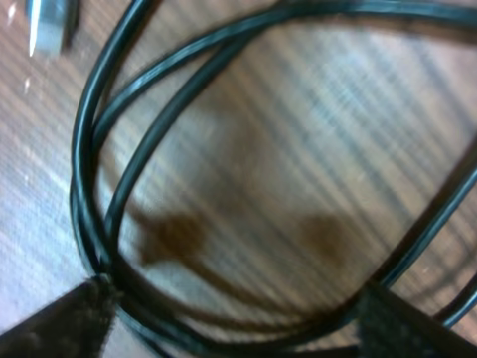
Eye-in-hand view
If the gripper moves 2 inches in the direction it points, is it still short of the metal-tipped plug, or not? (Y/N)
N

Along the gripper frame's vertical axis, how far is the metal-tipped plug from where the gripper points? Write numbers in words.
up by three inches

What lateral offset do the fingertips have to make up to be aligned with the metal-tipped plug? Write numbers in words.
left by two inches

